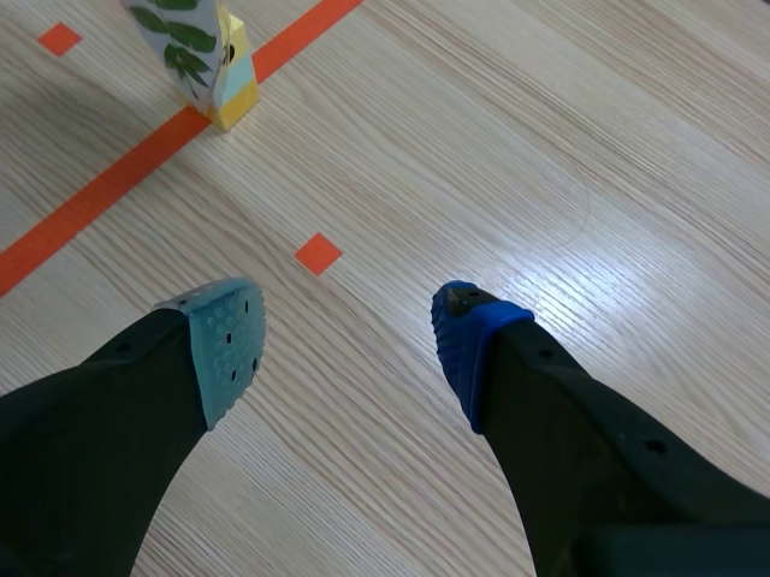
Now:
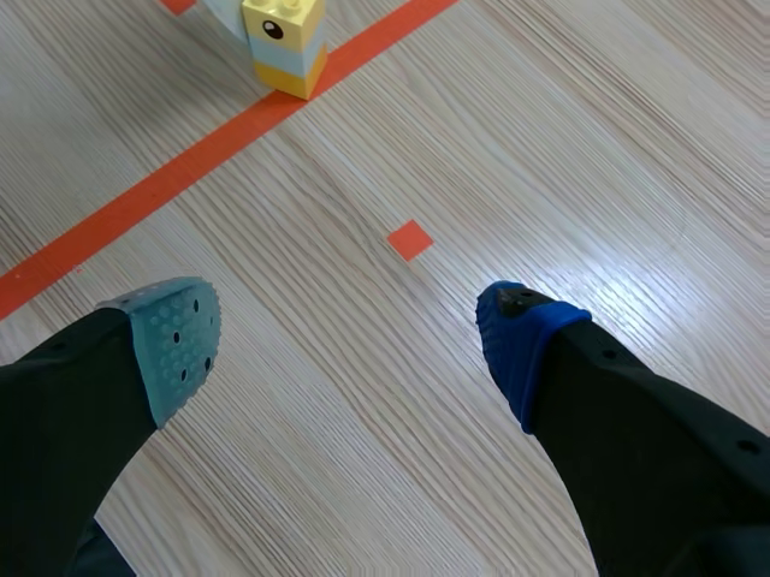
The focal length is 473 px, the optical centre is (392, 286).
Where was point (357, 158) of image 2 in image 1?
[258, 178]
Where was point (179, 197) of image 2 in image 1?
[76, 239]
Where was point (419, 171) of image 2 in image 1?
[321, 184]
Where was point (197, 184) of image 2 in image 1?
[94, 224]
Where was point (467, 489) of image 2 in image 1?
[400, 497]
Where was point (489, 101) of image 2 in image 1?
[385, 108]
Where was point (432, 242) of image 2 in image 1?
[341, 253]
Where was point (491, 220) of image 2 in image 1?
[398, 224]
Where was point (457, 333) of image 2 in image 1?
[374, 341]
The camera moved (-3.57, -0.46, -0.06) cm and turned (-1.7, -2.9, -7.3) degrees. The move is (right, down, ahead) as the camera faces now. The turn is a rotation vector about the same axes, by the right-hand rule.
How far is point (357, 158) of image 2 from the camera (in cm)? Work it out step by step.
In image 1: (258, 178)
Lens distortion: small
Without the rotation = (258, 178) rotated by (1.7, 2.9, 7.3) degrees = (298, 150)
Disparity in x = 298 − 357 = -59 px
Pixels from centre = 298 − 392 = -94 px
Depth = (focal length × move right − pixels from centre × move ahead) ÷ disparity = (473 × (-3.57) − (-94) × (-0.06)) ÷ (-59) = (-1688.61 − 5.64) ÷ (-59) = -1694.25 ÷ (-59) = 28.7 cm
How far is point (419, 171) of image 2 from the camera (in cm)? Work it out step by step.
In image 1: (321, 184)
Lens distortion: small
Without the rotation = (321, 184) rotated by (1.7, 2.9, 7.3) degrees = (359, 163)
Disparity in x = 359 − 419 = -60 px
Pixels from centre = 359 − 392 = -33 px
Depth = (focal length × move right − pixels from centre × move ahead) ÷ disparity = (473 × (-3.57) − (-33) × (-0.06)) ÷ (-60) = (-1688.61 − 1.98) ÷ (-60) = -1690.59 ÷ (-60) = 28.2 cm
